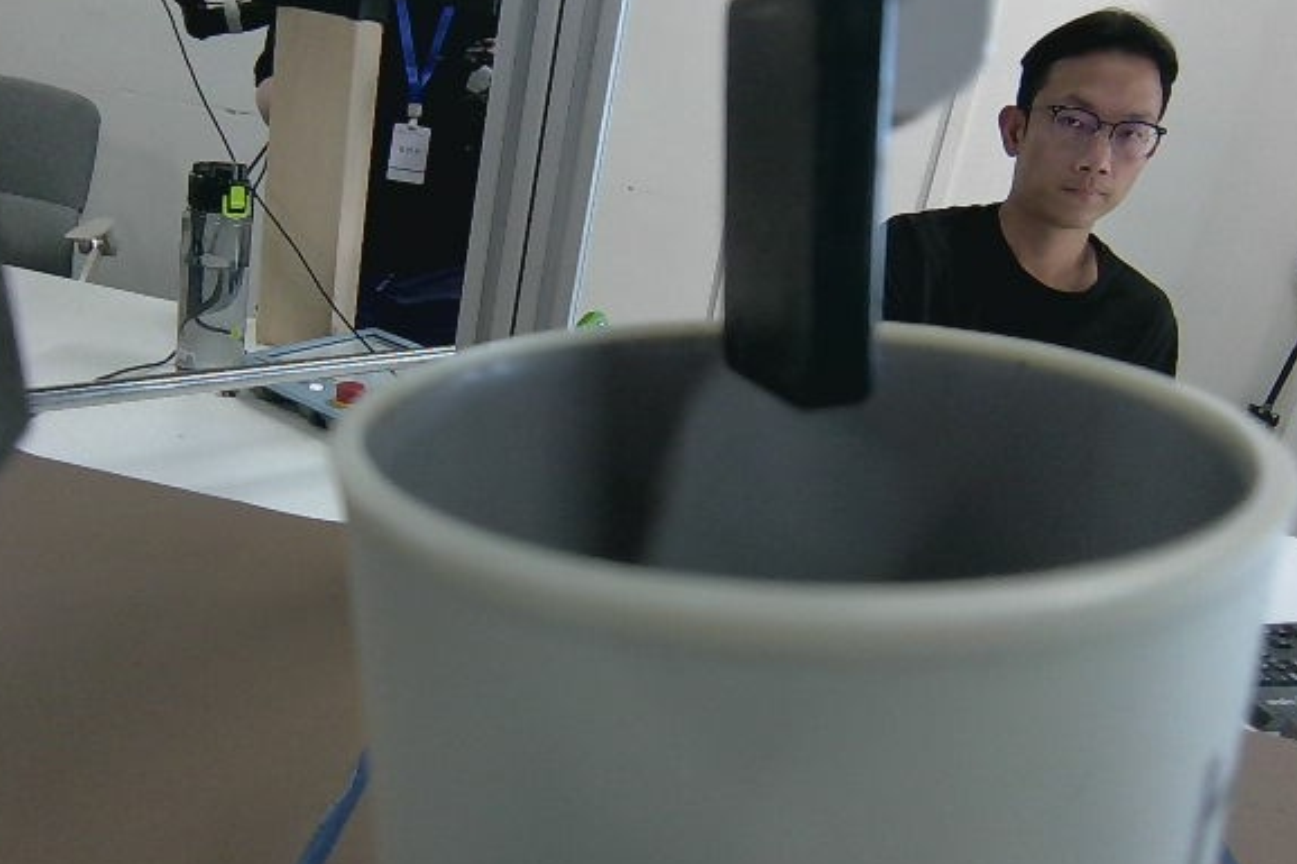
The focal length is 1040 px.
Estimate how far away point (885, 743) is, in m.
0.073
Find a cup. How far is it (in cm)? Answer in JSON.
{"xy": [734, 669], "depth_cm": 7.1}
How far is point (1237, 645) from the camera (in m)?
0.101
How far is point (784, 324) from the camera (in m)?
0.139
